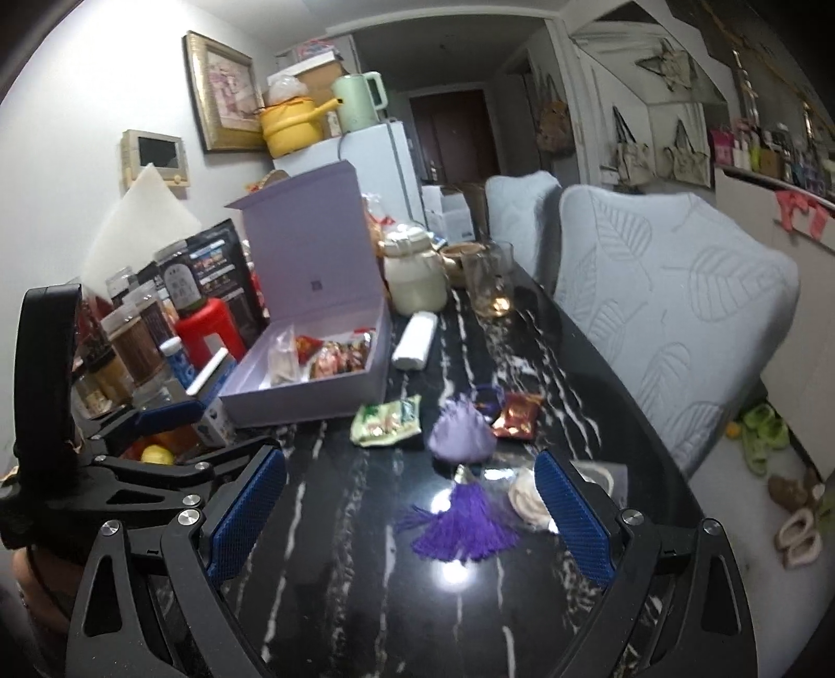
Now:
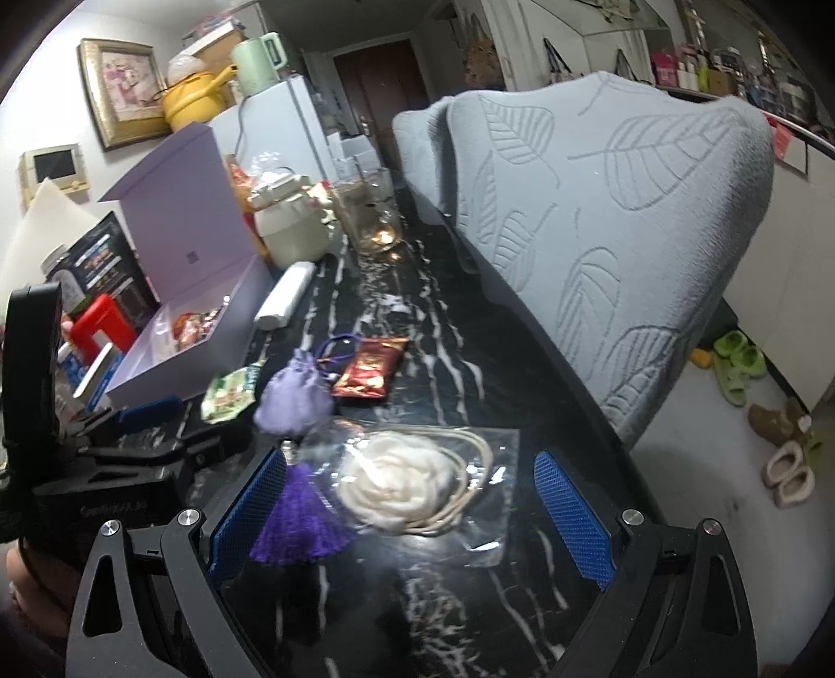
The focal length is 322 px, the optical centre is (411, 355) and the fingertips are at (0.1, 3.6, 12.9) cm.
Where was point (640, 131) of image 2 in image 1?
[717, 260]
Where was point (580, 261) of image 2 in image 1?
[662, 350]
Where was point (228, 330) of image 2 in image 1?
[376, 365]
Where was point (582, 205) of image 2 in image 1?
[668, 308]
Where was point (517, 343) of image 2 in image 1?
[619, 408]
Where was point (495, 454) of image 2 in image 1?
[615, 481]
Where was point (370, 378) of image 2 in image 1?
[521, 424]
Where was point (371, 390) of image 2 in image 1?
[523, 433]
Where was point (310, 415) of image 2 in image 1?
[484, 448]
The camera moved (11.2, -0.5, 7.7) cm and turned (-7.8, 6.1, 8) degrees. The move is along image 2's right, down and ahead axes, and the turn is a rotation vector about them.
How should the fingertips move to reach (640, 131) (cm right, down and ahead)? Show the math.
Match in image 1: (717, 260)
Lens distortion: too large to triangulate
Depth ≈ 15.0 cm
Right of the camera ≈ 17.2 cm
Down from the camera ≈ -16.9 cm
From the fingertips = (right, down, depth) - fingertips = (17.2, -16.9, 15.0) - (0.1, 3.6, 12.9) = (17.1, -20.5, 2.1) cm
If I closed now, would that point be between the fingertips? no
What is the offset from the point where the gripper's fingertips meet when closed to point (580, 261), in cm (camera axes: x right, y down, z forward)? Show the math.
Match in image 1: (662, 350)
Lens distortion: too large to triangulate
Depth ≈ 24.2 cm
Right of the camera ≈ 14.7 cm
Down from the camera ≈ -8.2 cm
From the fingertips = (right, down, depth) - fingertips = (14.7, -8.2, 24.2) - (0.1, 3.6, 12.9) = (14.6, -11.8, 11.3) cm
If I closed now, would that point be between the fingertips? no
